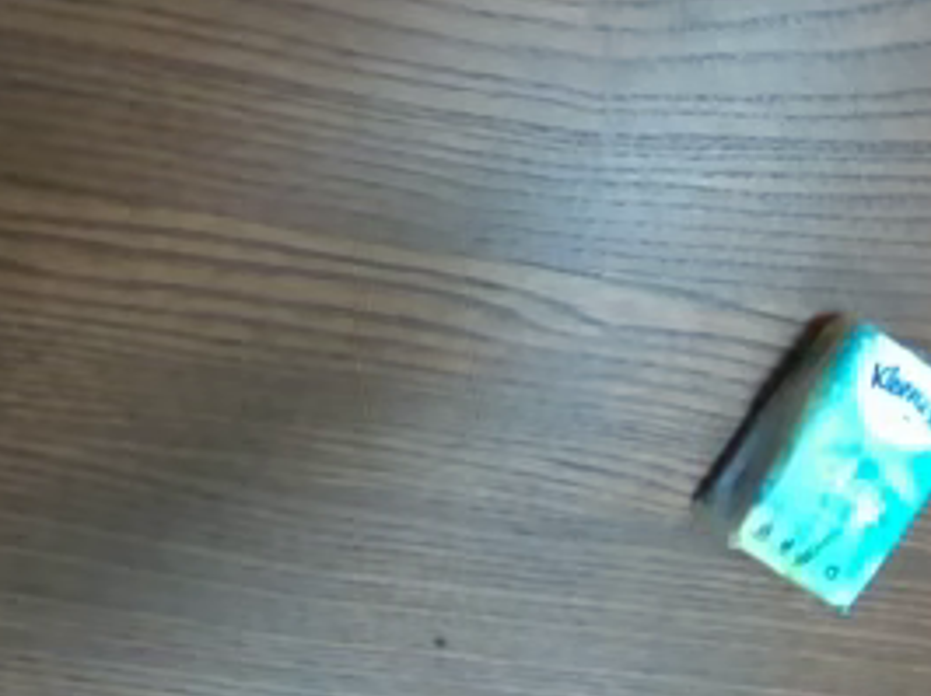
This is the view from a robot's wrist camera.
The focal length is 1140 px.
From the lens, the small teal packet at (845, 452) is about 324 millimeters away.
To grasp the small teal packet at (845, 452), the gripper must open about 55 millimeters.
